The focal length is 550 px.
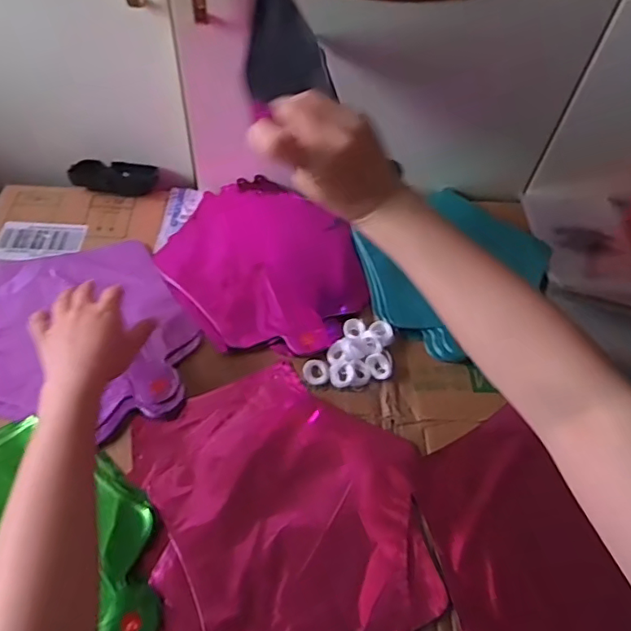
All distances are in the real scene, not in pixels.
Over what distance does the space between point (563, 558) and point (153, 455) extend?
1.305 ft

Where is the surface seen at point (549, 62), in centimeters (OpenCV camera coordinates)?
(29.9, -32.4, 70.2)

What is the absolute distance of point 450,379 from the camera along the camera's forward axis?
1.973 ft

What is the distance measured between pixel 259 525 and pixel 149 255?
13.80 inches

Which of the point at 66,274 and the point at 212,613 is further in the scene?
the point at 66,274

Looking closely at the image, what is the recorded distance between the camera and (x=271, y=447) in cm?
53.7

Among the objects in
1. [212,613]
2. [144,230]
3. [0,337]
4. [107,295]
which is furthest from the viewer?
[144,230]

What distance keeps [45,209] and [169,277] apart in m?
0.209

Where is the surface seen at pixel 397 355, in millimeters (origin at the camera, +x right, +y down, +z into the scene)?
(93, 45, 624)

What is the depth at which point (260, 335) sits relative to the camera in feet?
2.007

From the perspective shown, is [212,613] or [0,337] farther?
[0,337]

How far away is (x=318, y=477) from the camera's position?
20.52 inches

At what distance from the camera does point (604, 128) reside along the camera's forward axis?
1.244 metres

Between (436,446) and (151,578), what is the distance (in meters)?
0.291

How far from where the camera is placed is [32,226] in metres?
0.692

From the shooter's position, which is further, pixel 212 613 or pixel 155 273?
pixel 155 273

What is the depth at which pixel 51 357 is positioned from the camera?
466 mm

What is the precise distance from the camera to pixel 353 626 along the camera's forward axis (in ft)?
1.504

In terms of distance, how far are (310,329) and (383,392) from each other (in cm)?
10.6

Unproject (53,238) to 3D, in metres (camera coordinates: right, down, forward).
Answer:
(-0.326, -0.096, 0.684)

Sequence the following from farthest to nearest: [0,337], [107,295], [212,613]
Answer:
[0,337], [107,295], [212,613]

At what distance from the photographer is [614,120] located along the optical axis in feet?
3.990

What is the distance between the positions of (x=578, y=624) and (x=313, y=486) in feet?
0.846
